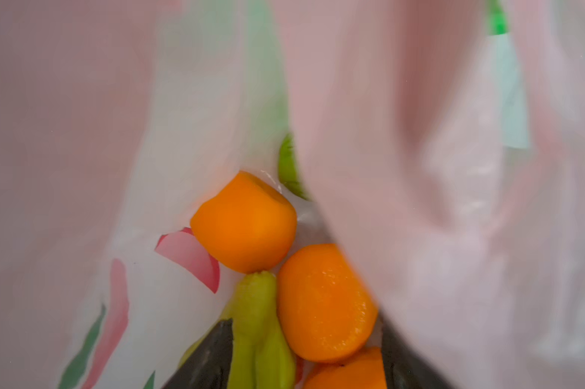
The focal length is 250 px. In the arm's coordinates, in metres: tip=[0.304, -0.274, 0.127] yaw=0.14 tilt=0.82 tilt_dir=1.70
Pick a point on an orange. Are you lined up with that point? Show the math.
Orange: pixel (242, 224)
Spot straight below the gripper: (303, 319)
Error right in the picture ≈ -0.040 m
Error up in the picture ≈ 0.053 m
Picture right, in the arm's axes = (cos(yaw), sin(yaw)) = (cos(0.14), sin(0.14)) = (0.990, 0.140)
Picture up, in the arm's axes = (-sin(yaw), cos(yaw)) = (-0.140, 0.990)
Move = error right × picture right + error up × picture up = -0.040 × (0.990, 0.140) + 0.053 × (-0.140, 0.990) = (-0.047, 0.047) m
Target = tip + move = (0.304, -0.274) + (-0.047, 0.047) = (0.257, -0.227) m
Length of the move = √((-0.047)² + 0.047²) = 0.066 m
Lined up (within 0.02 m)? 0.066 ≥ 0.02, so no
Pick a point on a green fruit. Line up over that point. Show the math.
Green fruit: pixel (290, 181)
Spot straight below the gripper: (303, 319)
Error right in the picture ≈ -0.011 m
Error up in the picture ≈ 0.095 m
Picture right, in the arm's axes = (cos(yaw), sin(yaw)) = (cos(0.14), sin(0.14)) = (0.990, 0.140)
Picture up, in the arm's axes = (-sin(yaw), cos(yaw)) = (-0.140, 0.990)
Move = error right × picture right + error up × picture up = -0.011 × (0.990, 0.140) + 0.095 × (-0.140, 0.990) = (-0.024, 0.093) m
Target = tip + move = (0.304, -0.274) + (-0.024, 0.093) = (0.280, -0.181) m
Length of the move = √((-0.024)² + 0.093²) = 0.096 m
Lined up to begin with (within 0.02 m)? 0.096 ≥ 0.02, so no
